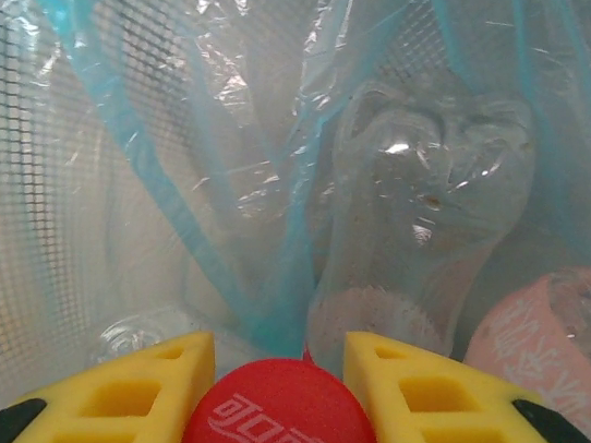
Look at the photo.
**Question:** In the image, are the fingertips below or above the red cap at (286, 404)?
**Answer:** above

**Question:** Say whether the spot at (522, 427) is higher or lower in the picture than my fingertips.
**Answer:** lower

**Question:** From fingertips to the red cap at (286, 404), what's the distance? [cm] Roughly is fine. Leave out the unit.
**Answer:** 3

